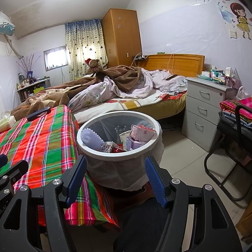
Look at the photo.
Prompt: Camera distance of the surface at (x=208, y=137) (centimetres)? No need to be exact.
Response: About 85 cm.

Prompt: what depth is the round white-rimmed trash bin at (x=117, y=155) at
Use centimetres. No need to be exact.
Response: About 25 cm.

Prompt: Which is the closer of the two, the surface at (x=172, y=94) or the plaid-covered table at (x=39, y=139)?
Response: The plaid-covered table at (x=39, y=139).

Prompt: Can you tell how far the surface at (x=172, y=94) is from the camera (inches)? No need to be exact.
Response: About 40 in.

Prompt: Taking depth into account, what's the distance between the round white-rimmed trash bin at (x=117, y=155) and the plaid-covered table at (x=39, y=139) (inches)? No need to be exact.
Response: About 11 in.

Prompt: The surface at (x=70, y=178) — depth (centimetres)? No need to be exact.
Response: About 8 cm.

